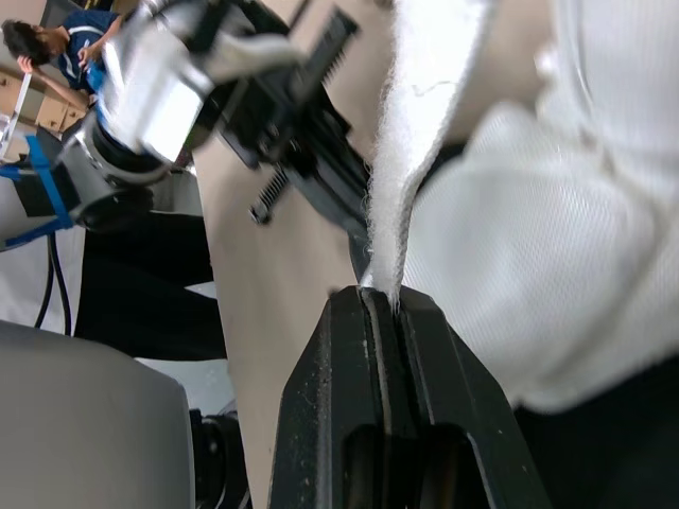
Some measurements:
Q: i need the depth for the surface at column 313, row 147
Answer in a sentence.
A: The surface at column 313, row 147 has a depth from the camera of 193 mm.
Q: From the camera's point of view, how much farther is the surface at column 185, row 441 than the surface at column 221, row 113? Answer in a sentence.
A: Along the optical axis, the surface at column 185, row 441 is offset behind the surface at column 221, row 113 by 130 mm.
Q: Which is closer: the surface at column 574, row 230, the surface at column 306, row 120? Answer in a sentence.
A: Comparing the surface at column 574, row 230 with the surface at column 306, row 120, the nearer to the camera is the surface at column 574, row 230.
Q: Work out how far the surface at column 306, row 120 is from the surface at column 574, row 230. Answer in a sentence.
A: As the crow flies, the surface at column 306, row 120 to the surface at column 574, row 230 is 128 mm.
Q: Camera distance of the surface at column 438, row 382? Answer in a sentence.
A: The surface at column 438, row 382 has a depth from the camera of 60 mm.
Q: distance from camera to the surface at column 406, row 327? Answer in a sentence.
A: From where the picture was taken, the surface at column 406, row 327 is about 70 mm away.
